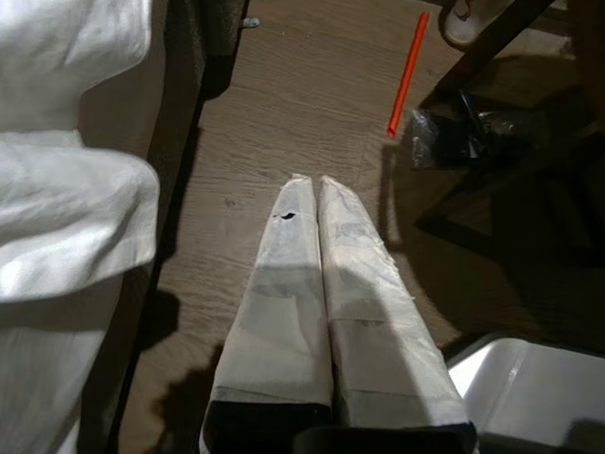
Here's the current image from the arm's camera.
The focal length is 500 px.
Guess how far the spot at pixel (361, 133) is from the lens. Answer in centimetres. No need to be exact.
81 centimeters
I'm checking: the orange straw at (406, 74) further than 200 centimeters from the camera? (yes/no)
no
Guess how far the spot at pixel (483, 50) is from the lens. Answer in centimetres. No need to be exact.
67 centimeters
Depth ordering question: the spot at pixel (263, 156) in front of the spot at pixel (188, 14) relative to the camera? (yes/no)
no
